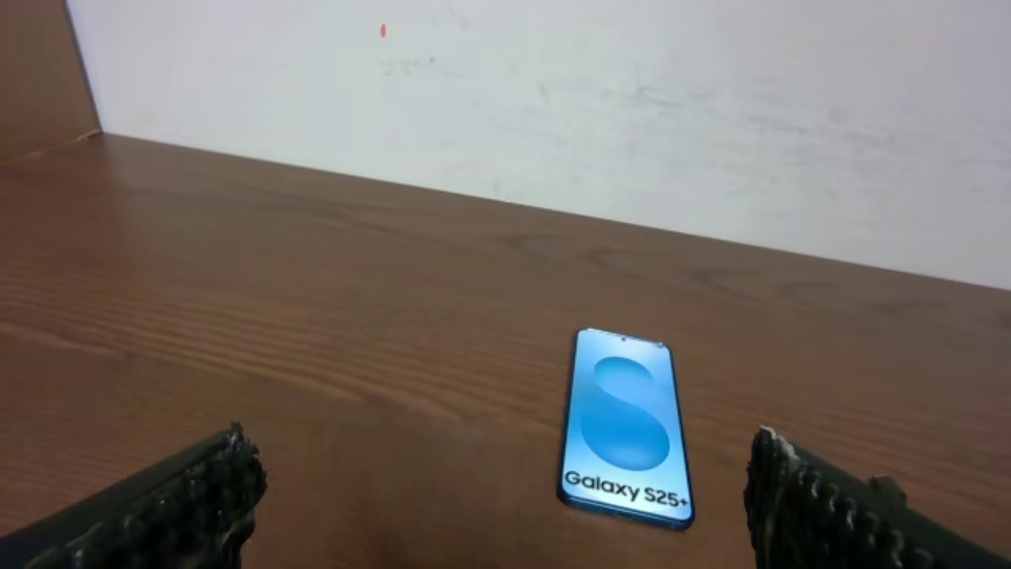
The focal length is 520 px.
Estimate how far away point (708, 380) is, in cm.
38.6
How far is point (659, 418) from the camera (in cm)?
33.6
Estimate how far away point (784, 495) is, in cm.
8.7
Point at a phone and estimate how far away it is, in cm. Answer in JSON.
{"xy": [623, 473], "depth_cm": 29.5}
